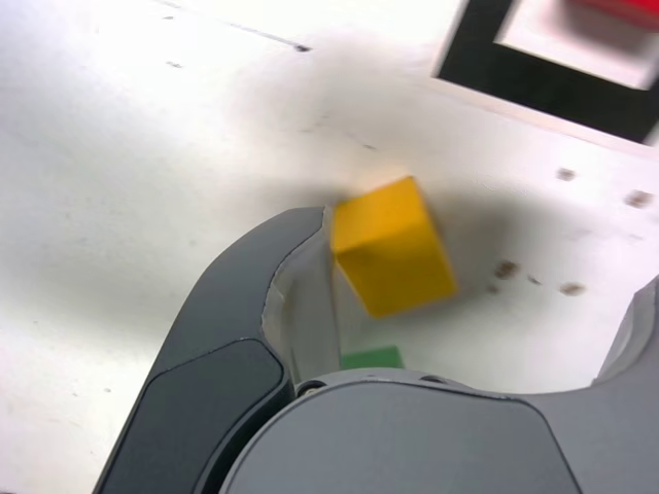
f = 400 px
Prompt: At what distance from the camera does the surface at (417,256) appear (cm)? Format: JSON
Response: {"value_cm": 16.1}

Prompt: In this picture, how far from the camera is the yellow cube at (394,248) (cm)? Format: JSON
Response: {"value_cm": 15.9}

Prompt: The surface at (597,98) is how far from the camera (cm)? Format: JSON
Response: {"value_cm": 16.0}

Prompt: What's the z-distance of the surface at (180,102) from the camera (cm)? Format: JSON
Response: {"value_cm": 17.0}

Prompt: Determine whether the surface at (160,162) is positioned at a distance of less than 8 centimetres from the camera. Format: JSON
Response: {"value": false}

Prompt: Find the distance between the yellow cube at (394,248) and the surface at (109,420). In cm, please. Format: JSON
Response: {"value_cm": 28.4}

